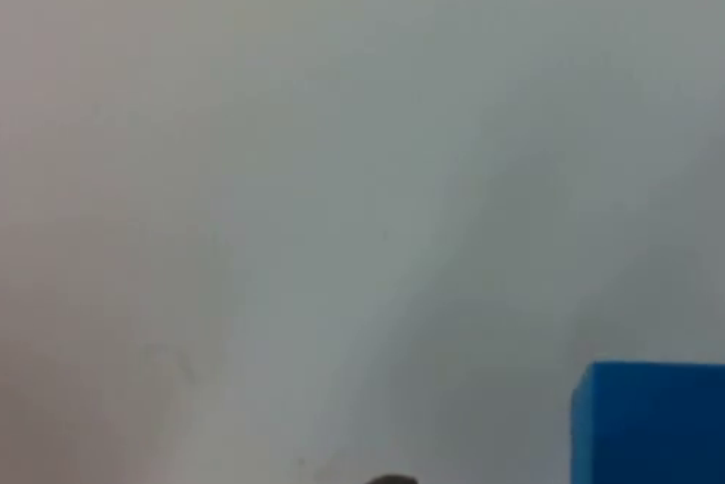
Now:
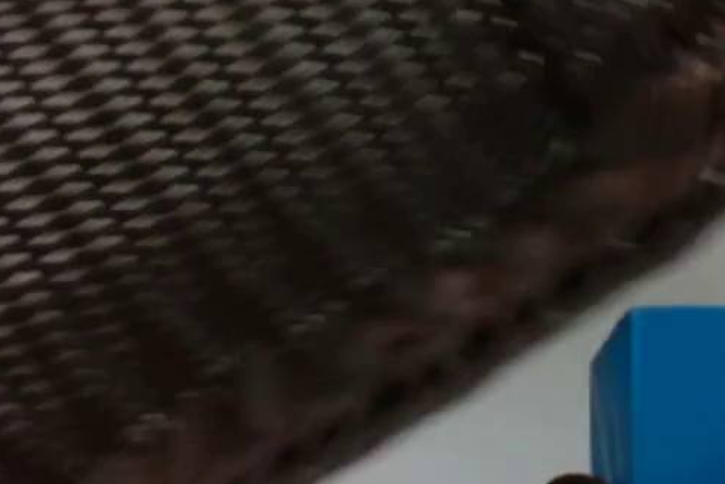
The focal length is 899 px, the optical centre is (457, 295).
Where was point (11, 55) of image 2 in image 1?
out of view
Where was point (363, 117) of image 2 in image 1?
out of view
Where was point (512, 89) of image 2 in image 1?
out of view
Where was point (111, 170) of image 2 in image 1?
out of view
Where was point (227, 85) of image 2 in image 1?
out of view
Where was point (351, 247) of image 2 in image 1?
out of view
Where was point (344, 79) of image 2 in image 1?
out of view
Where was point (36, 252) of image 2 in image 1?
out of view
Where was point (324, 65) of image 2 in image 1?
out of view
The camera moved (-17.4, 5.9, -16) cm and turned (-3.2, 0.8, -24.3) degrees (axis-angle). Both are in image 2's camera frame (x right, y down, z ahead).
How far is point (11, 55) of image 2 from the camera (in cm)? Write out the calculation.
In image 1: out of view, so can't triangulate
Depth ≈ 34.9 cm
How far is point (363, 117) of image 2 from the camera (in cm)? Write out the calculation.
In image 1: out of view, so can't triangulate
Depth ≈ 35.2 cm
